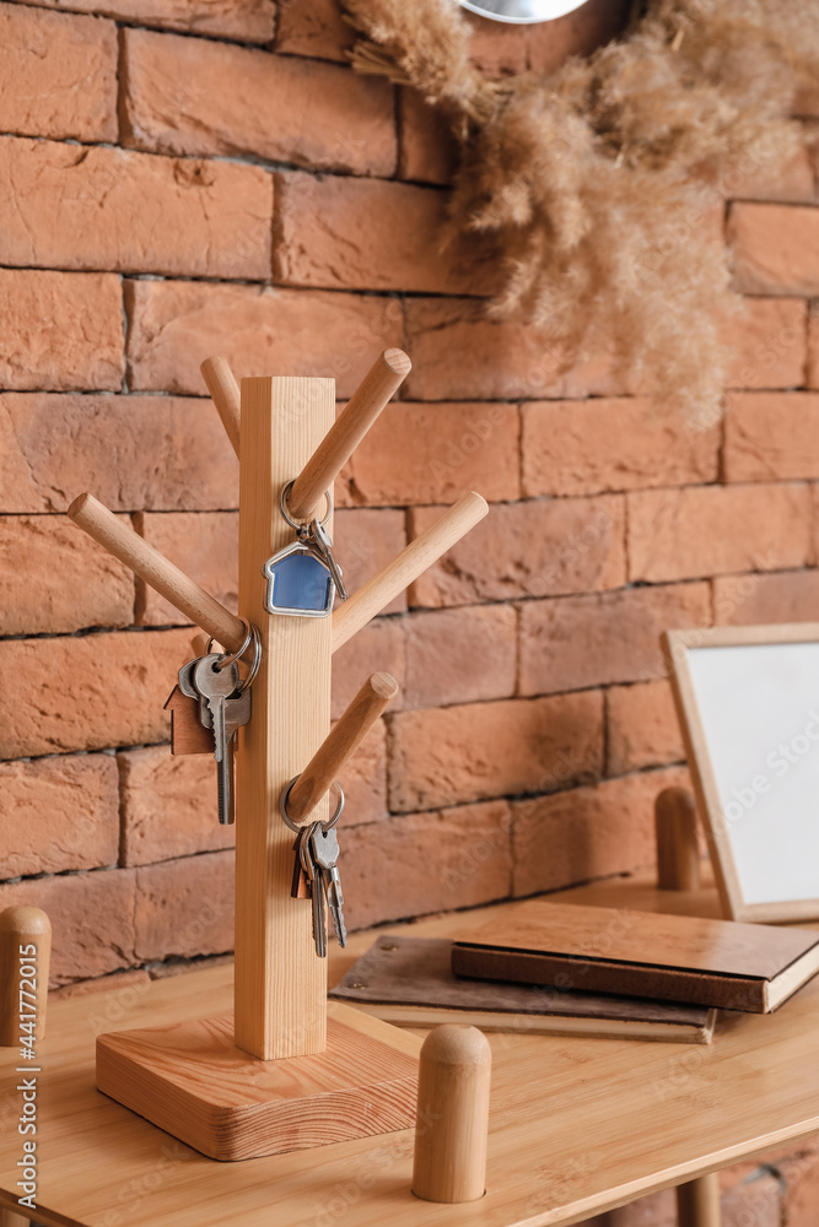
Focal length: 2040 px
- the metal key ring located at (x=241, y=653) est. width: 1.2 inches.
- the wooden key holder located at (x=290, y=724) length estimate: 13.3 inches.
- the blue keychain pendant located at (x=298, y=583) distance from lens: 35.2 inches.
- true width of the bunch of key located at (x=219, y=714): 1.3 inches.
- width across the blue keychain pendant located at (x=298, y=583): 1.3 inches.
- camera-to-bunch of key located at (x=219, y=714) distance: 34.7 inches.
